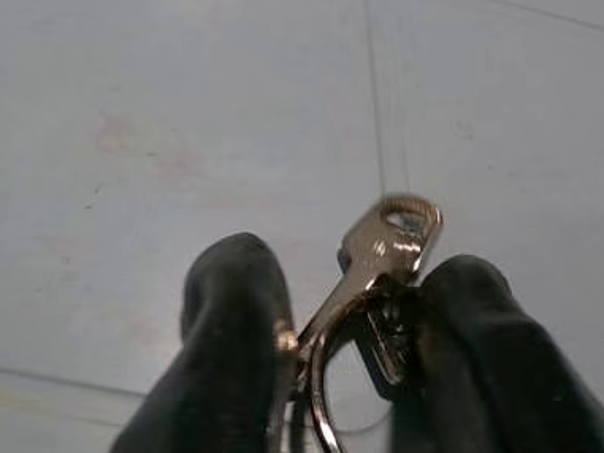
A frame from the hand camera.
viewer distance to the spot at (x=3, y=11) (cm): 13.2
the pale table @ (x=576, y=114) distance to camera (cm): 15.1
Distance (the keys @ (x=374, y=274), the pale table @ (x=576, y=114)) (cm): 7.2
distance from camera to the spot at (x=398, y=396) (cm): 10.4
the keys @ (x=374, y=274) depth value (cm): 11.4
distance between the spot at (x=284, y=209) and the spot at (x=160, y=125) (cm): 3.0
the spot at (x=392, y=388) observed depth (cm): 10.7
